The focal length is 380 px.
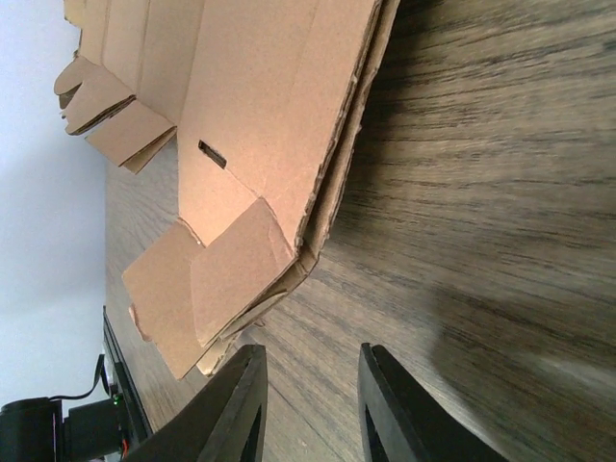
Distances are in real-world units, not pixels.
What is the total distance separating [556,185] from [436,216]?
2.8 cm

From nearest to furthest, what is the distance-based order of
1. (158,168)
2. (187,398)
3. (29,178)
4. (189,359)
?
1. (189,359)
2. (187,398)
3. (158,168)
4. (29,178)

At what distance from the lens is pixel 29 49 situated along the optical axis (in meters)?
0.594

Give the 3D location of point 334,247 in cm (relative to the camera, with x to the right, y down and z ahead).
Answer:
(1.0, 0.6, 13.0)

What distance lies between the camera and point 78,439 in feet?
1.384

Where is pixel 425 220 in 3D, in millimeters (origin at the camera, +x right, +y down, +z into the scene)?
(31, -3, 98)

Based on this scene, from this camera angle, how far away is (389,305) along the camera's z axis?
10.9cm

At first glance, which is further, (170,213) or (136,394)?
(136,394)

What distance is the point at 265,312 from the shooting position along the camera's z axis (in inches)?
4.41

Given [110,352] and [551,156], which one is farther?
[110,352]

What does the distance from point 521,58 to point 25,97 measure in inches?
29.27

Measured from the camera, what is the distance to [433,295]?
0.317 feet

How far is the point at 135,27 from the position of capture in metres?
0.225

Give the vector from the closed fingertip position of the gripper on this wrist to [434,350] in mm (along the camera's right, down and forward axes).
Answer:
(32, -3, 2)

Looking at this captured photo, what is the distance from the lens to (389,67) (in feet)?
0.351

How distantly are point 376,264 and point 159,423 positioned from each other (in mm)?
341

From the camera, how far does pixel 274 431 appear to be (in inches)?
6.65

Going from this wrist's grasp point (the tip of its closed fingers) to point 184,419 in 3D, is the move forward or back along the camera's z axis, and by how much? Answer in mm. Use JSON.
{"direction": "back", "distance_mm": 37}

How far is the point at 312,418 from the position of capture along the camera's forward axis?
0.144 meters

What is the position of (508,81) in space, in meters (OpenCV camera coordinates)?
(0.043, -0.032, 0.079)

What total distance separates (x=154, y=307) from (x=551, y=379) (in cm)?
17.5

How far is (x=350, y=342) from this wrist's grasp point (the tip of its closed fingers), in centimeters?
3.2

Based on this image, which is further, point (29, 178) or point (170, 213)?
point (29, 178)

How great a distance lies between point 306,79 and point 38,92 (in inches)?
26.94

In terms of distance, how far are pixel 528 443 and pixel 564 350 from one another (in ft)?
0.073

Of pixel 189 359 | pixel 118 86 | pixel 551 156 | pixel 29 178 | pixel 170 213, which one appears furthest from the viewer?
pixel 29 178

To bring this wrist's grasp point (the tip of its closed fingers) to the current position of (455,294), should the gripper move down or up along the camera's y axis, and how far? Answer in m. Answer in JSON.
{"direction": "up", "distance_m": 0.019}
